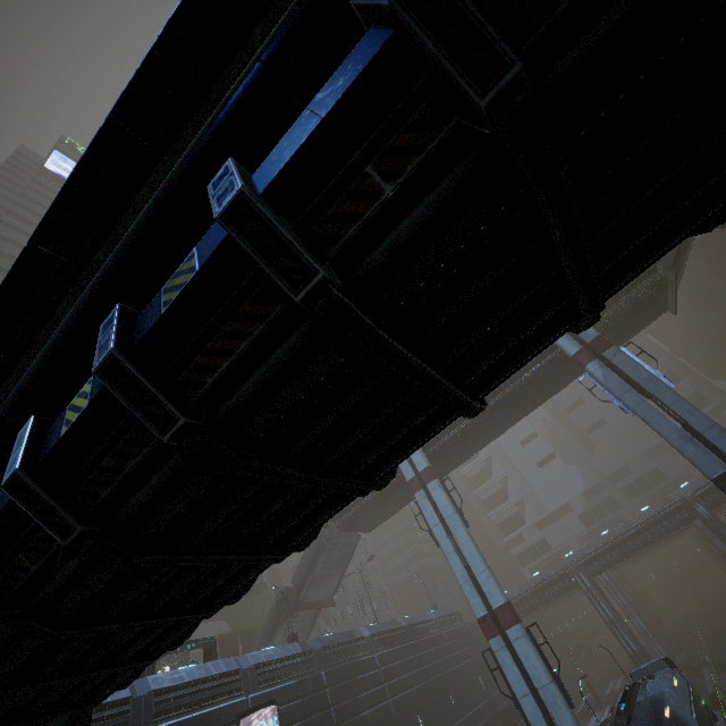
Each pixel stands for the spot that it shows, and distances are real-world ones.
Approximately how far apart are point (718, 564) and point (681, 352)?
40316 millimetres

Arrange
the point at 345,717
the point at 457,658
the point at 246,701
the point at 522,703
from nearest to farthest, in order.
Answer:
the point at 522,703
the point at 246,701
the point at 345,717
the point at 457,658

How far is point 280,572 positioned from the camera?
5956 cm

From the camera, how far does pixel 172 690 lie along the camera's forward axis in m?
18.2

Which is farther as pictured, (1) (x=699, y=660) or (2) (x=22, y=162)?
(2) (x=22, y=162)

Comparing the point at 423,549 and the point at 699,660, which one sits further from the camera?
the point at 423,549

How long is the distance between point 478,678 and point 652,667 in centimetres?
2077

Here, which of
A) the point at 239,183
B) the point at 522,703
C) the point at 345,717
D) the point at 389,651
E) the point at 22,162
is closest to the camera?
the point at 239,183

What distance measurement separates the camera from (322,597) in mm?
32656

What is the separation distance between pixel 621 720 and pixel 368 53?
70.6 ft

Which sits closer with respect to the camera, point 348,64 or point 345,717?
point 348,64

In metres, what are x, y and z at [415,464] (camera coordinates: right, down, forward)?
(3.90, 7.50, 26.83)

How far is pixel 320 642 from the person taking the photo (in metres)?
26.4

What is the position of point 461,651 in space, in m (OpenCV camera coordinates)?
(9.93, 29.23, 36.75)

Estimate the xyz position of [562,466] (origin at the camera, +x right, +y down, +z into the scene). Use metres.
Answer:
(43.67, 22.77, 79.62)

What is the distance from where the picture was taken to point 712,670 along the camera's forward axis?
37938 mm

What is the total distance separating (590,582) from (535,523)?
43.5 m

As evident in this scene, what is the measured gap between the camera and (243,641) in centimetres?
4153

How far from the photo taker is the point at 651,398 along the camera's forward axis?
772 inches

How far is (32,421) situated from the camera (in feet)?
9.76

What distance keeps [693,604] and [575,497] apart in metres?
37.5

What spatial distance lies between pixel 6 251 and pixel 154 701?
45.9 metres

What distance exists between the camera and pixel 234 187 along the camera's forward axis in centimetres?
203
